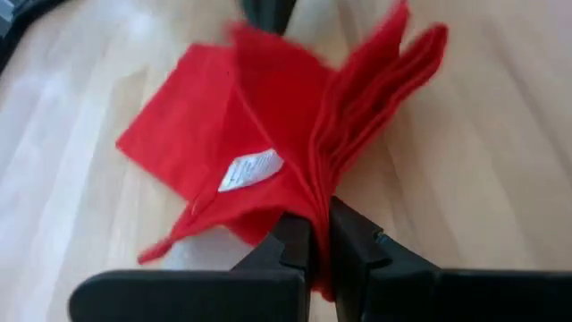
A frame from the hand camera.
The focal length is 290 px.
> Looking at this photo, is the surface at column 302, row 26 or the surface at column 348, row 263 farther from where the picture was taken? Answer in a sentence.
Between the surface at column 302, row 26 and the surface at column 348, row 263, the greater distance from the camera belongs to the surface at column 302, row 26.
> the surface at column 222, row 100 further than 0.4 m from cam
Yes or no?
no
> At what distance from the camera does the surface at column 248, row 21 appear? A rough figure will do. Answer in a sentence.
The z-distance from the camera to the surface at column 248, row 21 is 0.18 m.
